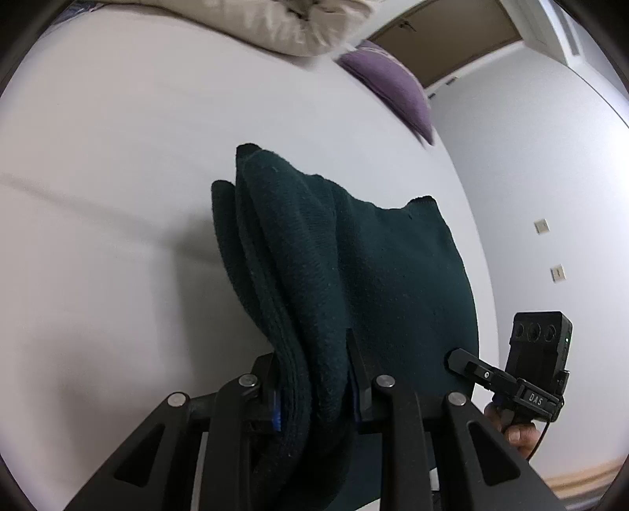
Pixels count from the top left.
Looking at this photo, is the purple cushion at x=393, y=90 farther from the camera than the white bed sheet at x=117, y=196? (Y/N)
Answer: Y
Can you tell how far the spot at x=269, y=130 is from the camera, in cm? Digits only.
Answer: 27
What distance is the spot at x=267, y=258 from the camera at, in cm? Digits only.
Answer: 10
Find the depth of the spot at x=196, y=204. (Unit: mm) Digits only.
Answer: 190
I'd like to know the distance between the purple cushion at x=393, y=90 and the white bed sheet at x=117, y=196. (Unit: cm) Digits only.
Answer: 84
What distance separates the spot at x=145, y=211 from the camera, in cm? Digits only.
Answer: 16
